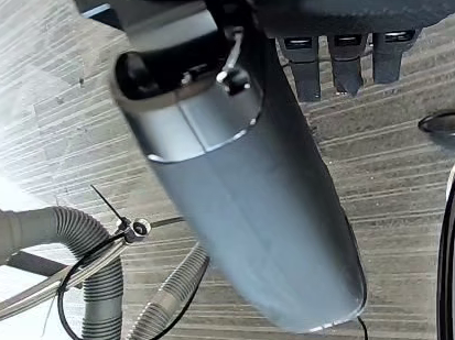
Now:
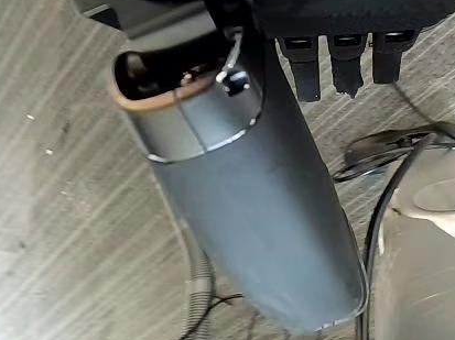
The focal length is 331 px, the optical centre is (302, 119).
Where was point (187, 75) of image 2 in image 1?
on the gripper
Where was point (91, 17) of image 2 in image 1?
on the gripper
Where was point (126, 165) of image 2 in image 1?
hidden
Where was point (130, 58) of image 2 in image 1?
on the gripper
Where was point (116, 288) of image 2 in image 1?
hidden
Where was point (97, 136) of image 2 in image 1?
hidden
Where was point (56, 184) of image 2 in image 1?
hidden
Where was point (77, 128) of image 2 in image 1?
out of view
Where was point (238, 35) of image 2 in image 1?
on the gripper
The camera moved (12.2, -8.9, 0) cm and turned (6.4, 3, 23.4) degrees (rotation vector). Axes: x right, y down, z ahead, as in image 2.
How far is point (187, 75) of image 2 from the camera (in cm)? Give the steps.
Same point in image 1: it moves with the camera, so can't triangulate
Depth ≈ 6.2 cm
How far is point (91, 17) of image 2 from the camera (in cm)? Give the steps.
Same point in image 1: it moves with the camera, so can't triangulate
Depth ≈ 6.4 cm
